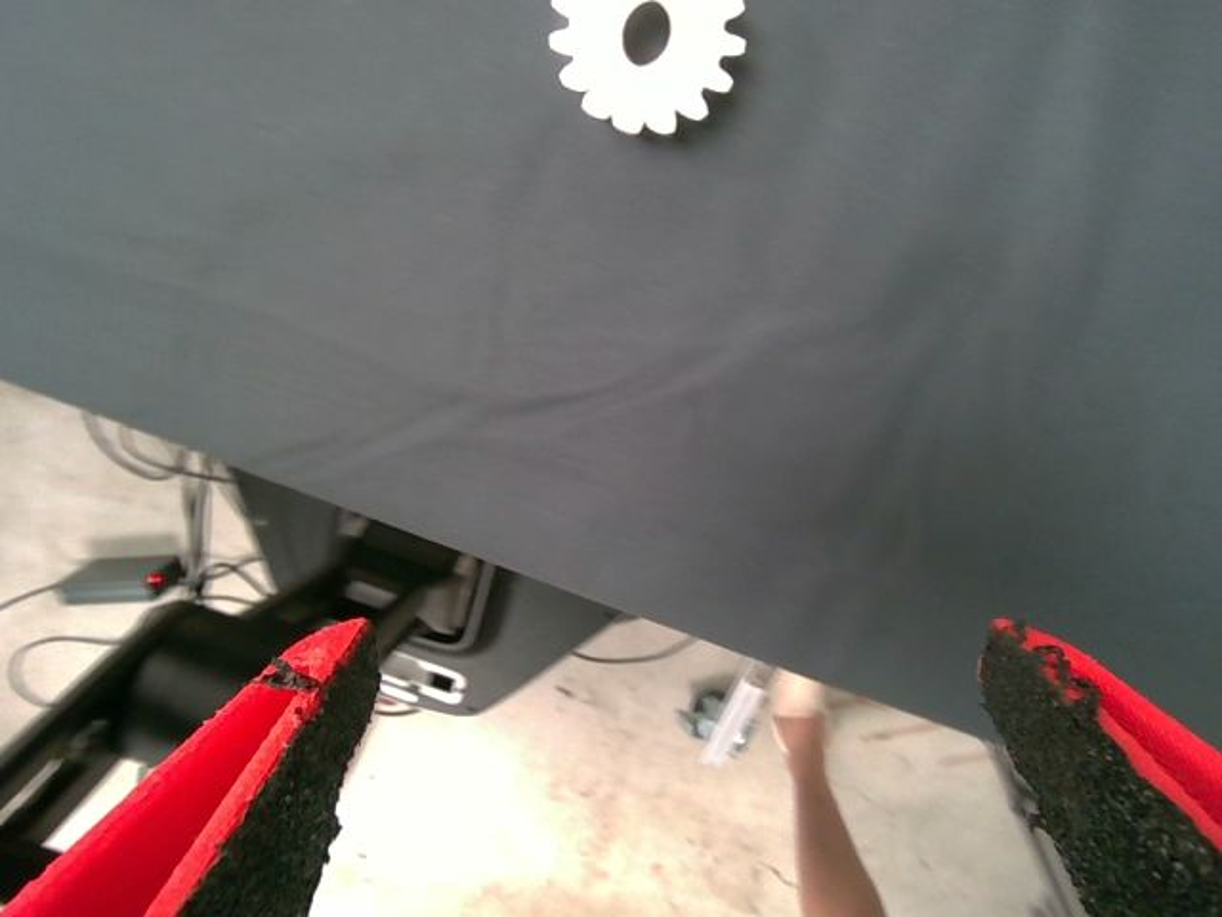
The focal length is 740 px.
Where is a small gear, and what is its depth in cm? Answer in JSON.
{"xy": [659, 90], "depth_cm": 21.2}
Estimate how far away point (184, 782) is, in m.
0.067
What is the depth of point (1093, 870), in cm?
7.5
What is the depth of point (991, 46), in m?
0.204
